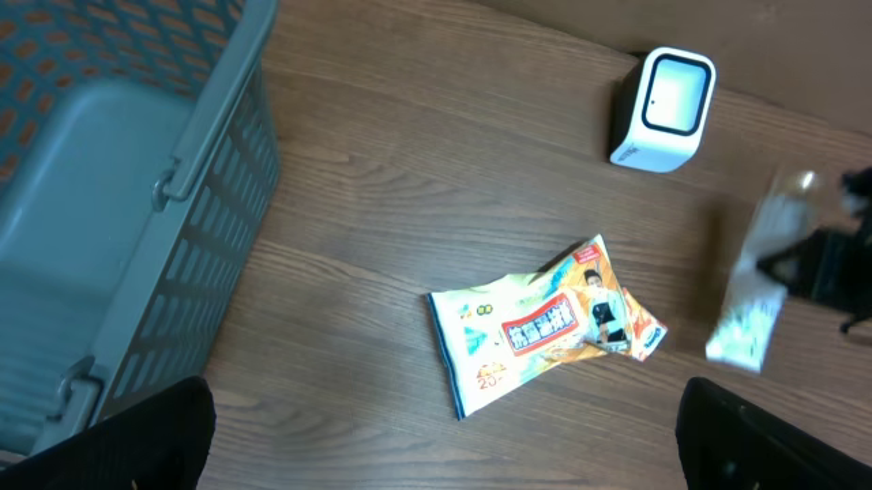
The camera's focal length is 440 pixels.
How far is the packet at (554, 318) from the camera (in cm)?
47.4
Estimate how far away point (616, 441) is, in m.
0.503
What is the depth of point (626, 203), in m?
0.559
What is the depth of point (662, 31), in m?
0.553
